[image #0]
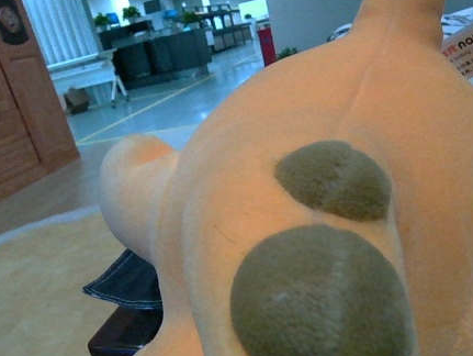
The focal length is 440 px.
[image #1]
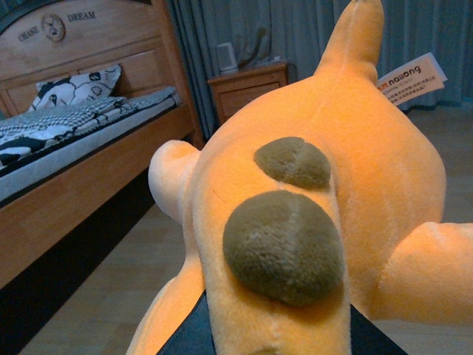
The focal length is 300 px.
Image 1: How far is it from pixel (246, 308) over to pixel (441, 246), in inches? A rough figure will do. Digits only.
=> 3
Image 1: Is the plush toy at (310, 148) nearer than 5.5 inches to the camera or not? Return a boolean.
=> True
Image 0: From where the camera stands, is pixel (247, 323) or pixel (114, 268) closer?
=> pixel (247, 323)
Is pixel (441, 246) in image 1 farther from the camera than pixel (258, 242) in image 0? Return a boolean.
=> True
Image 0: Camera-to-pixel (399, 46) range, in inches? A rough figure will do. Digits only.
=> 5
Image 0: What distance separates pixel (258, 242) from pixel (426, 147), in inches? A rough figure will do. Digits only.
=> 3
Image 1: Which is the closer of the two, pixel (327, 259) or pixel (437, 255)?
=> pixel (327, 259)
